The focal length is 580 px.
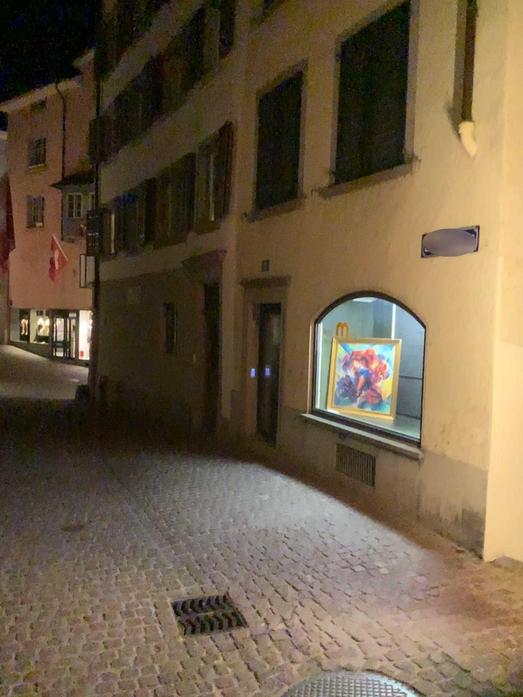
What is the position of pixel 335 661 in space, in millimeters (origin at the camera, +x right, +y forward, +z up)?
(390, 3031, -1678)

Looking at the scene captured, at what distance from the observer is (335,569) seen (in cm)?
420

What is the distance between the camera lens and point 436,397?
15.8 feet

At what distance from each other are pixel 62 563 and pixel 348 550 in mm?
2156

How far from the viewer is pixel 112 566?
421cm

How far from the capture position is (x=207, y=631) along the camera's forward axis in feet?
11.0

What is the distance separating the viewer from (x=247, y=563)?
4301 millimetres

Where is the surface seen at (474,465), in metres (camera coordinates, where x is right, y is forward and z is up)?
(1.69, 4.59, -0.99)

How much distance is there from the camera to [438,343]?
4.77m

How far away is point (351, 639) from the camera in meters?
3.24

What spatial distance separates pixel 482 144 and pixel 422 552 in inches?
128

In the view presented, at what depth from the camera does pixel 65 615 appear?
11.4ft

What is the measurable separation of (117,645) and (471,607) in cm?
218

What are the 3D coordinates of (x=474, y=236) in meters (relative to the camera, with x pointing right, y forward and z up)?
(1.69, 4.58, 0.82)

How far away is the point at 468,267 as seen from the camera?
4.62 metres
